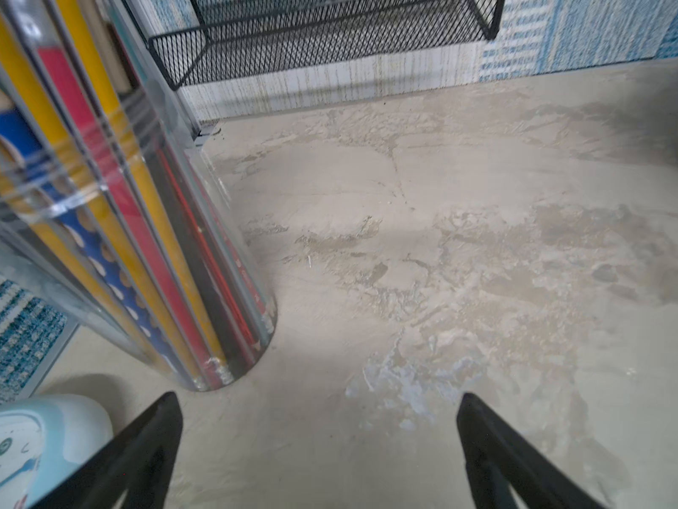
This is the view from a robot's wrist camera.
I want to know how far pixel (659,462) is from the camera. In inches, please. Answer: Approximately 5.1 in.
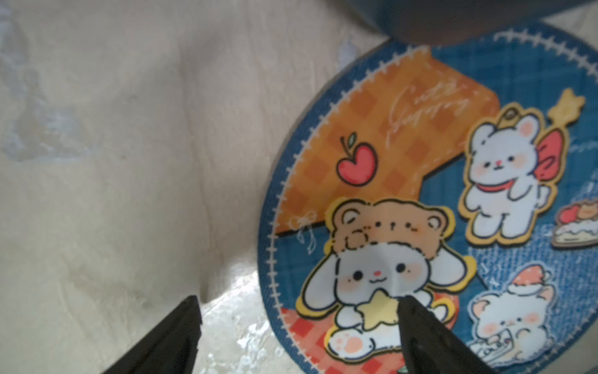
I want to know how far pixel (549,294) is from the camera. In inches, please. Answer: Approximately 4.4 in.
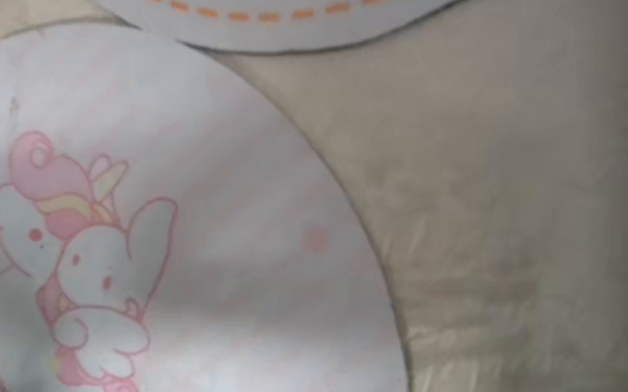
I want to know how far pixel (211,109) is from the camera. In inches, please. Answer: Approximately 5.0 in.
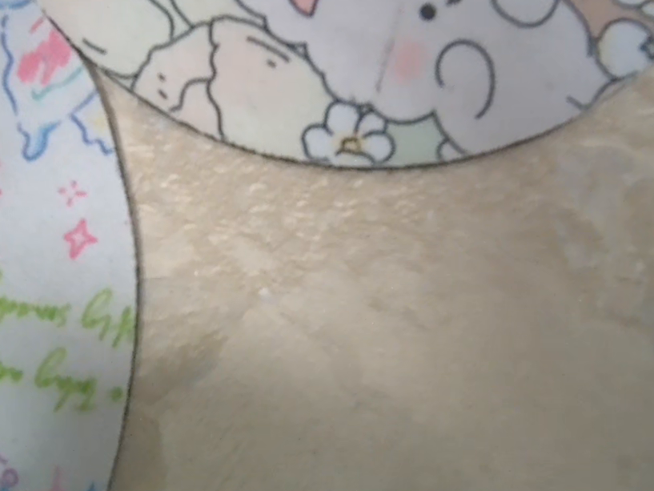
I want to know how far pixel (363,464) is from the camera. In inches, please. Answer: Approximately 4.1 in.
